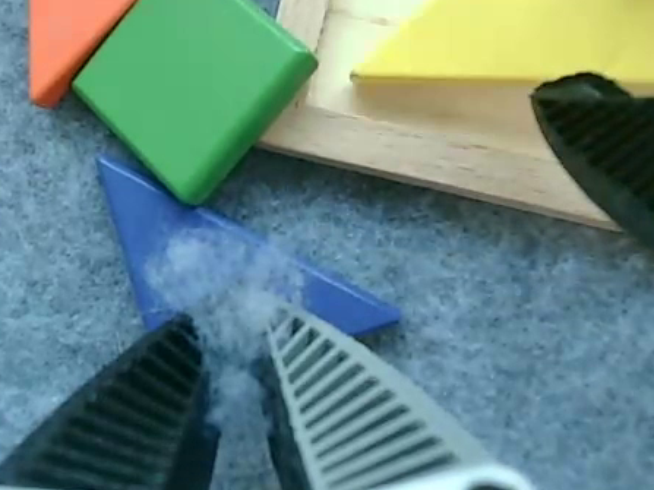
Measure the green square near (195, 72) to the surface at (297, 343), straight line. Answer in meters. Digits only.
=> 0.052
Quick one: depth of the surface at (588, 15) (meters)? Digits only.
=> 0.120
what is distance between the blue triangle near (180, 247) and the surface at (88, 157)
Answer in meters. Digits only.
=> 0.029
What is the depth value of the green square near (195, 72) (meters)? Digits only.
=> 0.116
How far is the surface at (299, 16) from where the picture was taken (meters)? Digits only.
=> 0.122
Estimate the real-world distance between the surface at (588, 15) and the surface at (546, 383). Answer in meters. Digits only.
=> 0.069
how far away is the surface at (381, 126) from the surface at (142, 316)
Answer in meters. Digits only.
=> 0.057
